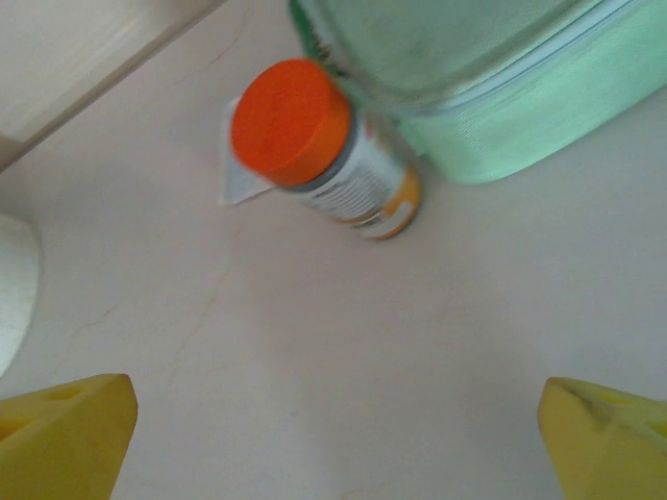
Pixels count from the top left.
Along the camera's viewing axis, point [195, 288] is thirty-three centimetres out.
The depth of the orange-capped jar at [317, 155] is sixteen centimetres.
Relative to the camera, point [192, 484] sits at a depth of twenty-eight centimetres.
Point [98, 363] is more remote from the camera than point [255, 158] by twenty centimetres.
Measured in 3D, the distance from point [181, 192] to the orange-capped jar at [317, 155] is twenty-four centimetres.
